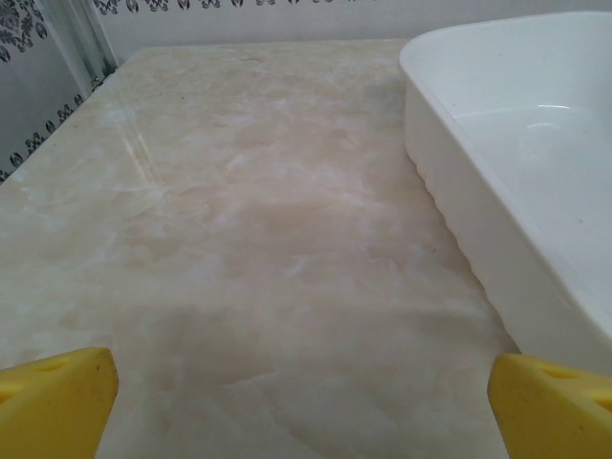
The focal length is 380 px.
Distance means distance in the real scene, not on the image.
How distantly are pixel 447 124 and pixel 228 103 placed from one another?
0.218 meters

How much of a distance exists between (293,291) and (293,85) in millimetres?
221

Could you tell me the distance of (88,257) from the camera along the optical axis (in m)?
0.216

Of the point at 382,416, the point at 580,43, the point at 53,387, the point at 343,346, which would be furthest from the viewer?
the point at 580,43

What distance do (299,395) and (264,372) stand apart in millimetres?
18

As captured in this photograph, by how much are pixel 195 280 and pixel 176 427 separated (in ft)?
0.238

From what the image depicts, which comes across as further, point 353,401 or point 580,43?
point 580,43

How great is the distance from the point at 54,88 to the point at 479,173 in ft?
1.487

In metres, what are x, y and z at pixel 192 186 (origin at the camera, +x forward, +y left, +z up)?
(0.253, 0.072, 0.031)

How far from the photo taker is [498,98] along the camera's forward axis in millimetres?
263

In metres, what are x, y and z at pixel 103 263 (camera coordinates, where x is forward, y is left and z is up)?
(0.212, 0.111, -0.017)

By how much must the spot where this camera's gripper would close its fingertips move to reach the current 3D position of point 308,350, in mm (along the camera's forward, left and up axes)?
(73, -3, -18)

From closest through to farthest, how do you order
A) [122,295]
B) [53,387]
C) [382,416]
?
[53,387] < [382,416] < [122,295]

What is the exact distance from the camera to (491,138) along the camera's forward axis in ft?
0.829

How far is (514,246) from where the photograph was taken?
5.14 inches

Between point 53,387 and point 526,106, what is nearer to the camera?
point 53,387

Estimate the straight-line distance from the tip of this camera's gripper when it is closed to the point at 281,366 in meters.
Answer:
0.074

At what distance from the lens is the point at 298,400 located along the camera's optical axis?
0.501 feet

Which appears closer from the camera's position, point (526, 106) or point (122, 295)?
point (122, 295)

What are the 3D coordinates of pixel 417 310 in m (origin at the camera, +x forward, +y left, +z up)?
(0.176, -0.055, -0.036)

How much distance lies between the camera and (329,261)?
200 mm

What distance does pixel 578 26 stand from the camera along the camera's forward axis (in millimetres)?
237

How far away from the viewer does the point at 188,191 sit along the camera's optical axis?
250mm

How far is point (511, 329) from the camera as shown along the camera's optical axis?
0.153 m

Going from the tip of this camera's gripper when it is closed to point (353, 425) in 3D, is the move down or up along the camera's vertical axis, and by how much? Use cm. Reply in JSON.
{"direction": "down", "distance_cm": 4.0}

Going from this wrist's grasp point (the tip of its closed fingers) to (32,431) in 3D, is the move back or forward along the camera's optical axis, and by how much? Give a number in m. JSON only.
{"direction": "back", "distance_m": 0.027}

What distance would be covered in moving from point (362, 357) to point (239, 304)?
6.5cm
